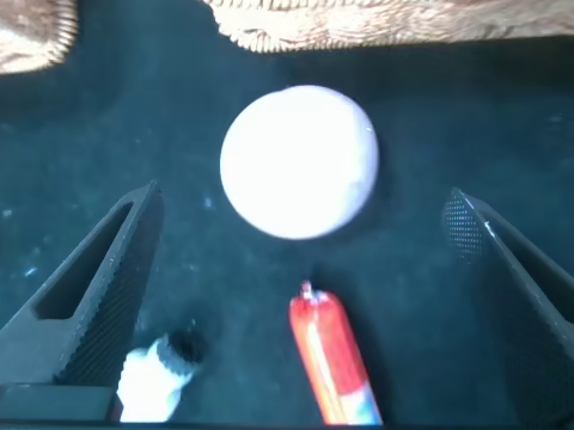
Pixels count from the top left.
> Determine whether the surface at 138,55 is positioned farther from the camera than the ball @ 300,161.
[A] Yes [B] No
A
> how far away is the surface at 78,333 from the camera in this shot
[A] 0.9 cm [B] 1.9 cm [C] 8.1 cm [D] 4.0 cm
C
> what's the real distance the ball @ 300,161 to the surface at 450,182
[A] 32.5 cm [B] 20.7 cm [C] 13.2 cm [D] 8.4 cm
D
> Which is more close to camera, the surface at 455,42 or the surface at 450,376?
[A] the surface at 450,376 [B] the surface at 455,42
B
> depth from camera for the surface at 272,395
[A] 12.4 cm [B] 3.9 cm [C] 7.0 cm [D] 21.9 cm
D
